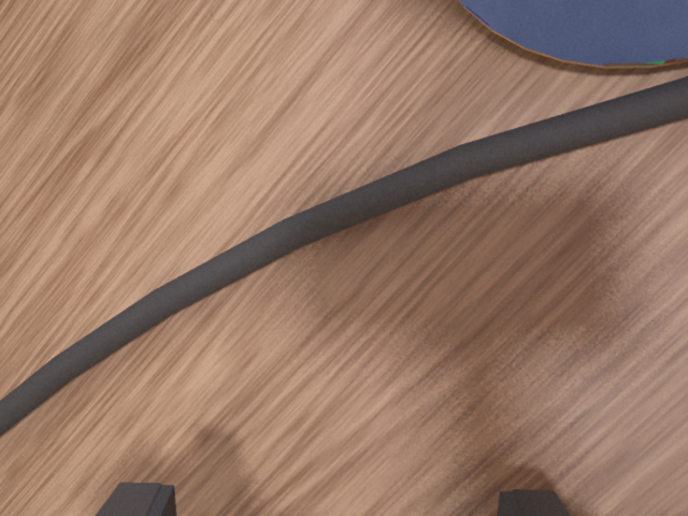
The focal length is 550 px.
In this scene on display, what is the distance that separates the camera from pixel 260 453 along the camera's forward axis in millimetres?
105

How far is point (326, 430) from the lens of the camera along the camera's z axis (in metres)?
0.101

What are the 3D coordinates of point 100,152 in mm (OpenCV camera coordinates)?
(-55, -24, 123)

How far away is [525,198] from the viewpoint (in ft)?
0.305

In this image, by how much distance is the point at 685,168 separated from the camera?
0.281 ft

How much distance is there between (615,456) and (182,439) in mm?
79

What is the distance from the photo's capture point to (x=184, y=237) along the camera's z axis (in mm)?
114

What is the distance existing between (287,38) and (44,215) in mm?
69

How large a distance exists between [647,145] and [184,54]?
9.2 centimetres

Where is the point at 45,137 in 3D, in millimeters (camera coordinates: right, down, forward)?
(-70, -28, 128)

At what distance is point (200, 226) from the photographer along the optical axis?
11.3 centimetres

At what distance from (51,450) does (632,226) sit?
12.5 cm

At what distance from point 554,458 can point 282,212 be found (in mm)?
65

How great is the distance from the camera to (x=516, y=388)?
9.1 cm

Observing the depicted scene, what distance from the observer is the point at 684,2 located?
0.066m

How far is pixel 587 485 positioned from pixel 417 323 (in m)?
0.037

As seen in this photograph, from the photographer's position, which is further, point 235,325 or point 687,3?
point 235,325

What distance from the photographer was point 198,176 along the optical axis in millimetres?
114

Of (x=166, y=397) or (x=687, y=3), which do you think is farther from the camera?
(x=166, y=397)

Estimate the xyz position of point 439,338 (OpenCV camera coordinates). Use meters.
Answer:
(0.017, 0.014, 0.096)
